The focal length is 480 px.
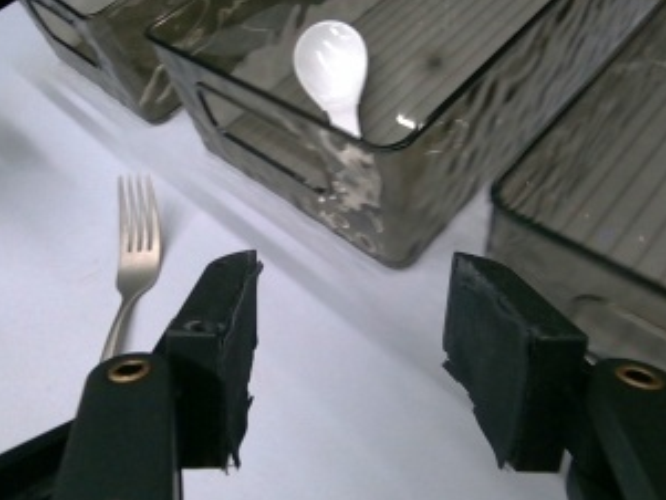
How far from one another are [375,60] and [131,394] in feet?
0.931

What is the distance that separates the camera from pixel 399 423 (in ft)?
0.596

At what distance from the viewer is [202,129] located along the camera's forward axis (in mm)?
262

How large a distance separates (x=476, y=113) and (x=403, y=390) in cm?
11.0

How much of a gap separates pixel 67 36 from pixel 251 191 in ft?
0.581

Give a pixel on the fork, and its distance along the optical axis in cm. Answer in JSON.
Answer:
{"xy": [133, 262], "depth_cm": 24.5}

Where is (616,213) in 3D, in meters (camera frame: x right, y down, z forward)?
(0.123, -0.016, 0.217)

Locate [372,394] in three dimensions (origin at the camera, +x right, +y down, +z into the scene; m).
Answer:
(0.015, 0.057, 0.189)

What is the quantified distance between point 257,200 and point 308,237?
3.9 centimetres

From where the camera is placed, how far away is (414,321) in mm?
203

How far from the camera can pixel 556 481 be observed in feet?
0.538

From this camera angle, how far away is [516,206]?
0.171m

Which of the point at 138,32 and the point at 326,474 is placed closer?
the point at 326,474

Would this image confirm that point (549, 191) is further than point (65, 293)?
No

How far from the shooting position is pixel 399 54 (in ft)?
0.991

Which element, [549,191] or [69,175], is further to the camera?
[69,175]

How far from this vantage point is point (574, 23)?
21.1cm

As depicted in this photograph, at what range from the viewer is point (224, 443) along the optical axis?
6.9 centimetres
